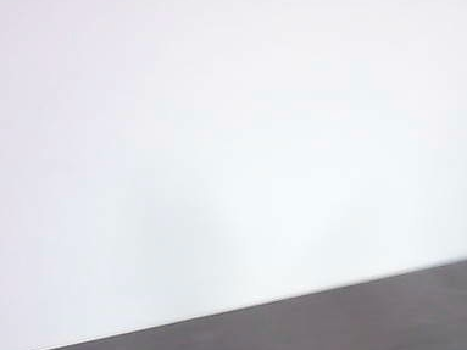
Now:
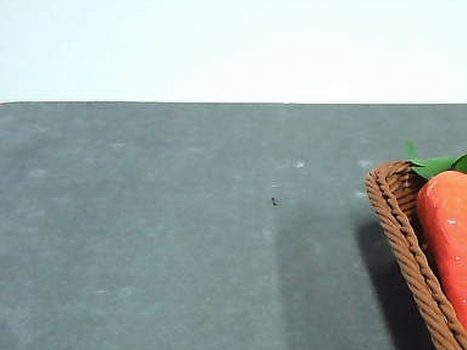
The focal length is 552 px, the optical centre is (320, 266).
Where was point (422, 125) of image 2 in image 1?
[320, 333]
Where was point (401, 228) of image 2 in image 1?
out of view
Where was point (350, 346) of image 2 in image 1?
out of view
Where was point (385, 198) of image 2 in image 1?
out of view
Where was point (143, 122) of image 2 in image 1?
out of view
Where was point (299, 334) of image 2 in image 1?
out of view
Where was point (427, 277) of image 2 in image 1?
out of view
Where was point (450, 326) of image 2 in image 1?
out of view
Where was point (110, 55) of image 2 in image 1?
[2, 324]
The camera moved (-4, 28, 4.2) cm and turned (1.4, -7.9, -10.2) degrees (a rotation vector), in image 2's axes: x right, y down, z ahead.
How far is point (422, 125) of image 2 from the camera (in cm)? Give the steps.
Same point in image 1: (320, 333)
Lens distortion: small
Corrected for the turn = (320, 333) rotated by (-1.4, 7.9, 10.2) degrees = (383, 353)
Shift in y = 353 - 125 = 228 px
Pixels from centre = 353 - 266 = 87 px
Depth = (focal length * move down - pixels from centre * move ahead) / shift = (552 * 28 - 87 * 4.2) / 228 = (15456 - 365.4) / 228 = 15090.6 / 228 = 66.2 cm
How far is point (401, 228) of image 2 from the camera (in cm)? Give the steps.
Same point in image 1: out of view, so can't triangulate
Depth by eye ≈ 31.0 cm
